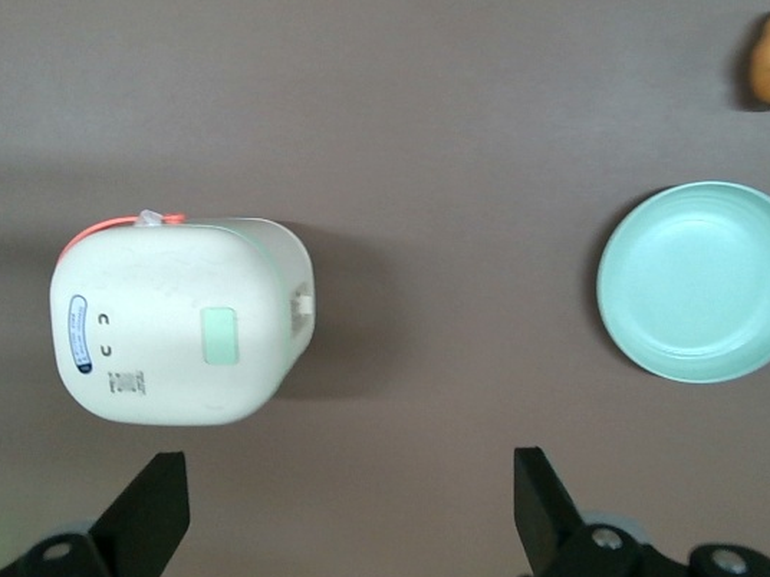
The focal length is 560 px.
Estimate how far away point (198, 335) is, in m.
0.411
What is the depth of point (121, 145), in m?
0.588
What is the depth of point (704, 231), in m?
0.536
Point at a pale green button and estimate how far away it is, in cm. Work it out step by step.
Pixel: (217, 320)
Endpoints: (219, 307), (219, 363)
Apparent size = 363 − 307 = 56 px
Physical size ≈ 4.3 cm
Distance from the camera = focal length × physical size / apparent size = 560 × 4.3 / 56 = 43.0 cm
